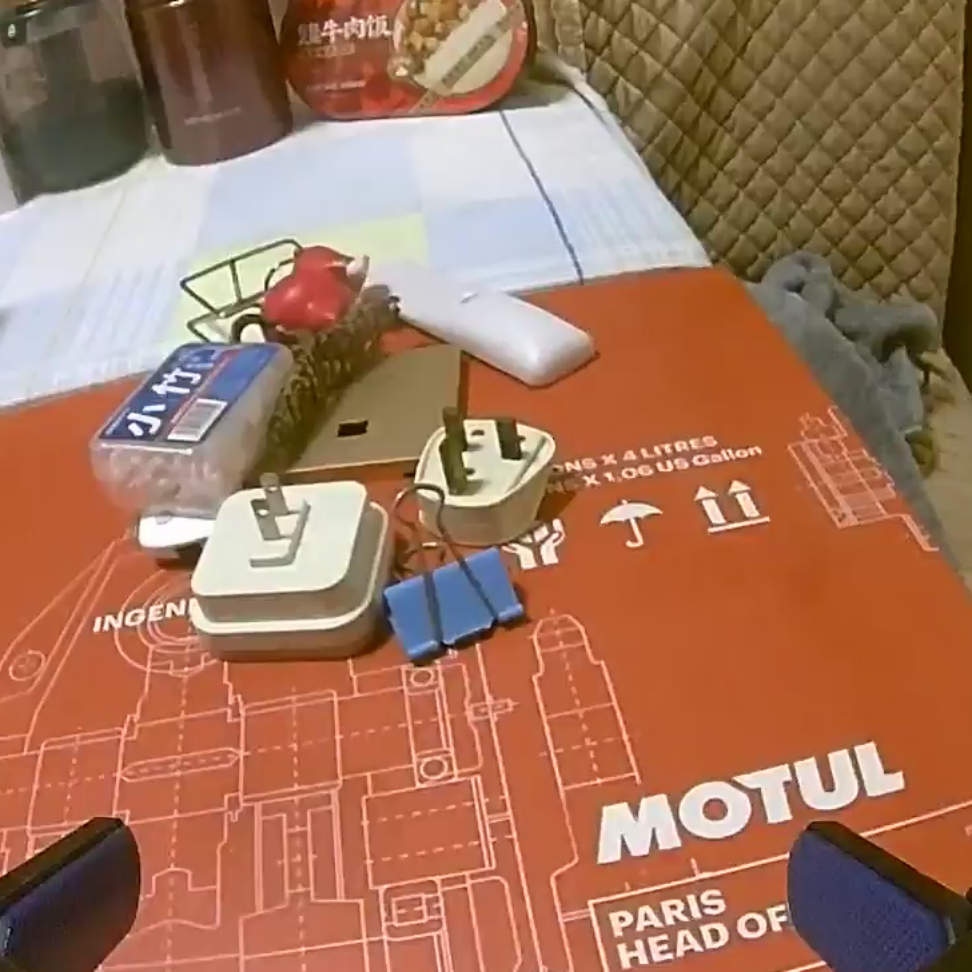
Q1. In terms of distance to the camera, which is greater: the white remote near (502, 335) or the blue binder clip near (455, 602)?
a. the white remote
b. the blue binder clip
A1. a

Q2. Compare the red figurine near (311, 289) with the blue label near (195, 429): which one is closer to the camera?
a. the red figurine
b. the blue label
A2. b

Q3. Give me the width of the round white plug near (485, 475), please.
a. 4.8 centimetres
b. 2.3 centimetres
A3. a

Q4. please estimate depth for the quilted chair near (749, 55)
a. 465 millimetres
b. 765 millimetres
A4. b

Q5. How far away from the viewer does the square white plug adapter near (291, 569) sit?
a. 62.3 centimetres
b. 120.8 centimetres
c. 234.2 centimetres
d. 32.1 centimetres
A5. d

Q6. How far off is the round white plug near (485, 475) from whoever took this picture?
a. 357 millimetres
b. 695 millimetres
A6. a

